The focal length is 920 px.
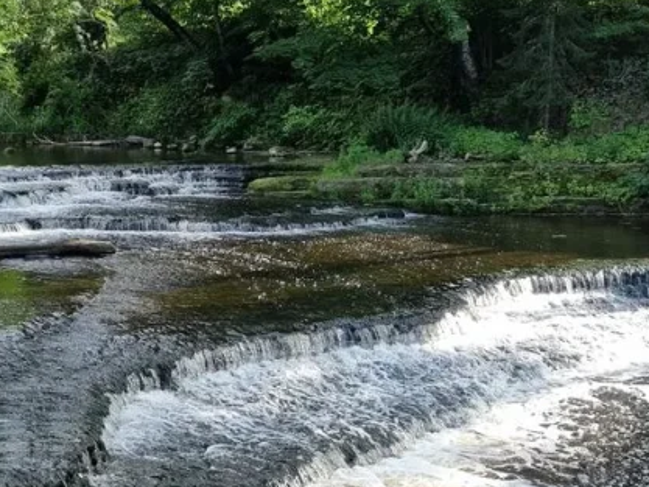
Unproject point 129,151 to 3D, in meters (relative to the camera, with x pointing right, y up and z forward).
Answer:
(-6.17, 2.86, 29.09)

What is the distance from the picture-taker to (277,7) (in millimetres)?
26488

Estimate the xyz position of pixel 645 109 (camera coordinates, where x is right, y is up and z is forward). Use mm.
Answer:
(6851, 2786, 21715)

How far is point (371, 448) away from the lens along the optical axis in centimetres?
695

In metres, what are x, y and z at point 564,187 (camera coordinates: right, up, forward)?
(4.46, 0.98, 18.52)

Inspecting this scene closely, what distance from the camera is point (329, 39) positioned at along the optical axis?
25.8 metres

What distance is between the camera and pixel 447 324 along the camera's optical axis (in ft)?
32.1

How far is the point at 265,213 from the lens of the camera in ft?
53.8

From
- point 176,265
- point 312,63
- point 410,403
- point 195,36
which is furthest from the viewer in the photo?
point 195,36

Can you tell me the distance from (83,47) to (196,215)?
67.7 ft

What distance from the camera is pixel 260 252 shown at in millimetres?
12793

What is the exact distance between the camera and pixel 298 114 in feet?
82.3

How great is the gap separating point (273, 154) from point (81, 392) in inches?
719

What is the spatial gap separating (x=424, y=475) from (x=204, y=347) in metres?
2.38

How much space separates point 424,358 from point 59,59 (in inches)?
1146

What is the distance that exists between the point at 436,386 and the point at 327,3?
2086 cm

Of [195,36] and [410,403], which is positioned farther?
[195,36]

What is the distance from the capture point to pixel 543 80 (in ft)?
70.0

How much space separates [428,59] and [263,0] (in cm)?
516

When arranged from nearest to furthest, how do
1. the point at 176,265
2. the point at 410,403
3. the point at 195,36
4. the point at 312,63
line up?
the point at 410,403
the point at 176,265
the point at 312,63
the point at 195,36

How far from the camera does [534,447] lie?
289 inches

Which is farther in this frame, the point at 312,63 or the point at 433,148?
the point at 312,63

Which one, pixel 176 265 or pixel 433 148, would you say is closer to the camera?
pixel 176 265
